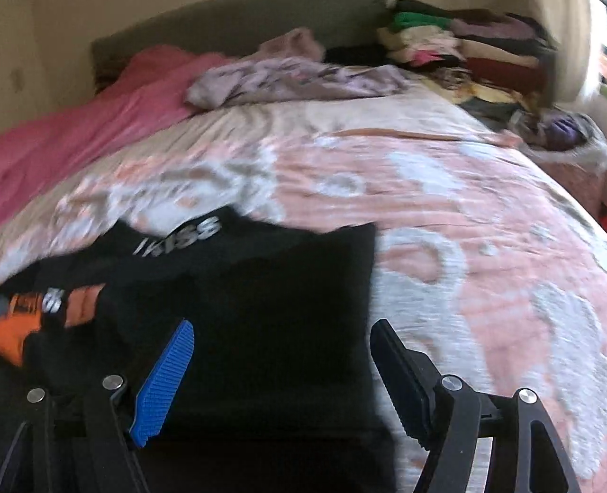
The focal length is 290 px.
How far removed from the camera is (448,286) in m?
0.212

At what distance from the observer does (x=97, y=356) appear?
0.543 feet

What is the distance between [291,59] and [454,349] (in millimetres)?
1023

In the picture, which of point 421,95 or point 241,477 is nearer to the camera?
point 241,477

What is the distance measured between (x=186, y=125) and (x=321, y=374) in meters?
0.772

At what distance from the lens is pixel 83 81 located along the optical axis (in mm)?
1609

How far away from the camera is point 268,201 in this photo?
33.0cm

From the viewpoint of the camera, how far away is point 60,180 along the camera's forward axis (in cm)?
58.6

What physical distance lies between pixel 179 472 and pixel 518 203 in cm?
43.0

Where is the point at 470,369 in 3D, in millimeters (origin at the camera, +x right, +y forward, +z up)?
(109, 153, -78)

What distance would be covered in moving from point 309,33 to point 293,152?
1345mm

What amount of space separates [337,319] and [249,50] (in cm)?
177.3

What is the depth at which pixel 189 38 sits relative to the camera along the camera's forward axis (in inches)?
54.56

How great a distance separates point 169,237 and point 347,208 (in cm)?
18.8

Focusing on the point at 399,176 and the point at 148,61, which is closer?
the point at 399,176

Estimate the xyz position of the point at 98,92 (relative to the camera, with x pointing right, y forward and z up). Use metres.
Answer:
(-1.406, 1.440, 1.095)

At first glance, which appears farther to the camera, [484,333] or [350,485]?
[484,333]

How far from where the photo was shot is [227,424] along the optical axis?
0.131 meters

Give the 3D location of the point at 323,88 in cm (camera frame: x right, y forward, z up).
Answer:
(6.2, 71.8, 43.5)

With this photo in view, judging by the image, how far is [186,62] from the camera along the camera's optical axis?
1.293 meters

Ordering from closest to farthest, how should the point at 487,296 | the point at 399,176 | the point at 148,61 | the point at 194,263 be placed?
1. the point at 487,296
2. the point at 194,263
3. the point at 399,176
4. the point at 148,61

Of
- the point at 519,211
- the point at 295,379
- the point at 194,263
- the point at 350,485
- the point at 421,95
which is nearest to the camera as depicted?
the point at 350,485

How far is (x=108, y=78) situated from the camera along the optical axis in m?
1.380
